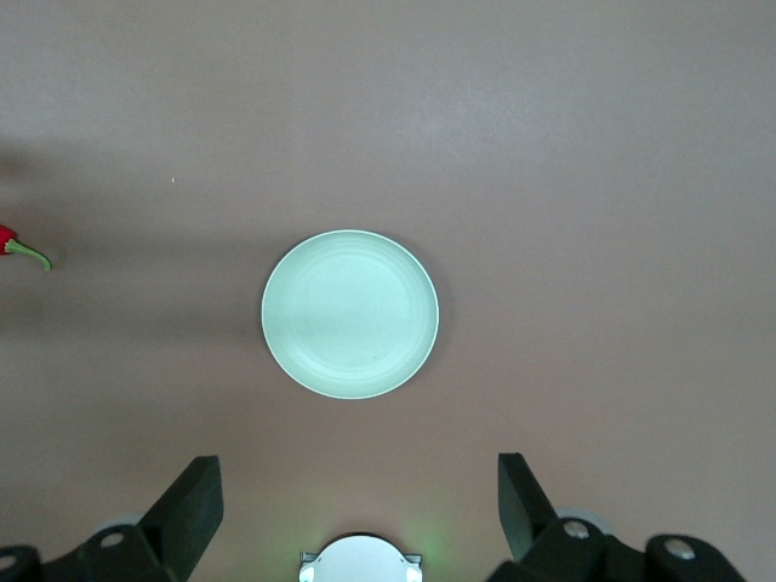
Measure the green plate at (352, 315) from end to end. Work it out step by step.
Physical size ≈ 22.6 cm
Opposite edges: (261, 315), (439, 315)
Apparent size = 439 − 261 = 178 px
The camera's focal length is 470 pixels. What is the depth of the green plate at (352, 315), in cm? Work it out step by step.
Distance from the camera = focal length × physical size / apparent size = 470 × 22.6 / 178 = 59.7 cm
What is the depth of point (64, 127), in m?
0.556
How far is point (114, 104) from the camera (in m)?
0.550
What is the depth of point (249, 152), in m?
0.565
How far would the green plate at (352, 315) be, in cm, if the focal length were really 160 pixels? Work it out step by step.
Distance from the camera = focal length × physical size / apparent size = 160 × 22.6 / 178 = 20.3 cm
